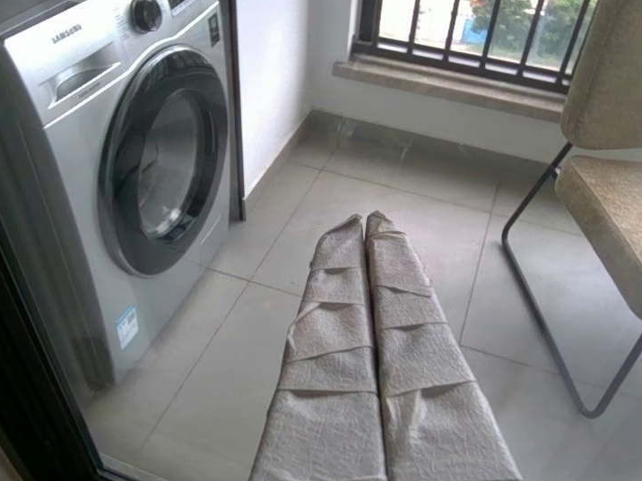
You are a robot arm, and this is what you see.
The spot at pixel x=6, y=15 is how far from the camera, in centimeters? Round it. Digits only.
80

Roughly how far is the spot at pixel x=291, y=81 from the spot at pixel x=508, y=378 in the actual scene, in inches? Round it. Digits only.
44

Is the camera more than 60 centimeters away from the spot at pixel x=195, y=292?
Yes

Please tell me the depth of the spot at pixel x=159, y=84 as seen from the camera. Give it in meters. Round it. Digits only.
1.07

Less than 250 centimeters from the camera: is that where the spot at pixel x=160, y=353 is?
Yes

